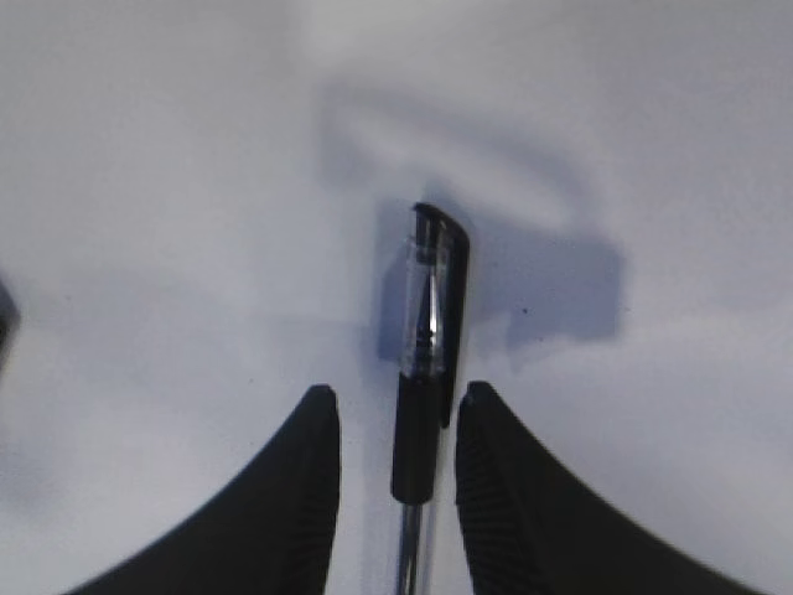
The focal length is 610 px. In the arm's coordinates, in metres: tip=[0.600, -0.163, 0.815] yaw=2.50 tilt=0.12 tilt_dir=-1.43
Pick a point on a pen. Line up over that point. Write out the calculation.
Pen: at (426, 360)
Spot straight below the gripper: (397, 364)
Offset right in the picture ~ 0.007 m
Offset up in the picture ~ 0.001 m
Picture right, in the arm's axes = (cos(yaw), sin(yaw)) = (cos(2.50), sin(2.50)) = (-0.801, 0.598)
Picture up, in the arm's axes = (-sin(yaw), cos(yaw)) = (-0.598, -0.801)
Move = offset right * picture right + offset up * picture up = 0.007 * (-0.801, 0.598) + 0.001 * (-0.598, -0.801) = (-0.006, 0.003) m
Target = tip + move = (0.600, -0.163) + (-0.006, 0.003) = (0.594, -0.160) m
Distance to move = sqrt((-0.006)**2 + 0.003**2) = 0.007 m
Lined up before moving (within 0.02 m)? 0.007 < 0.02, so yes
